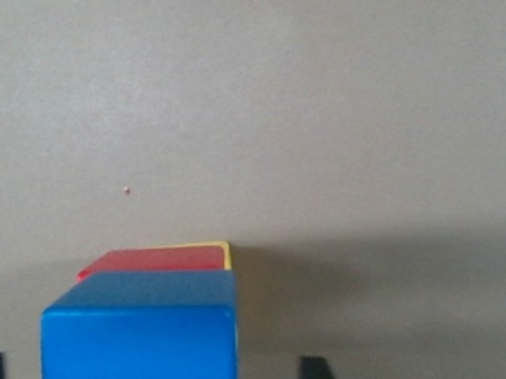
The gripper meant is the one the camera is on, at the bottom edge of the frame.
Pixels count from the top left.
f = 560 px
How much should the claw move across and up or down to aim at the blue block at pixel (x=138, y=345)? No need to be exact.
0 centimeters left; 2 centimeters up
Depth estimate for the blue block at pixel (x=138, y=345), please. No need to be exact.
14 centimeters
